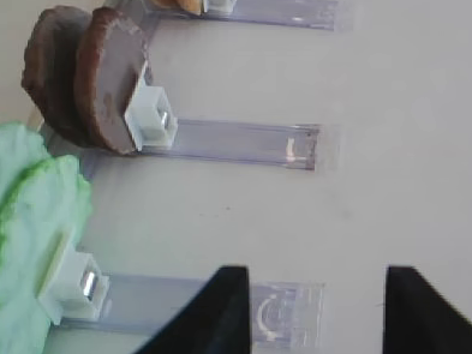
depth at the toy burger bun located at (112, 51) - 35.1 centimetres
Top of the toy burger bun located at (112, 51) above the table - 9.8 centimetres
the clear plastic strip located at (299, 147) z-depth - 41.5 centimetres
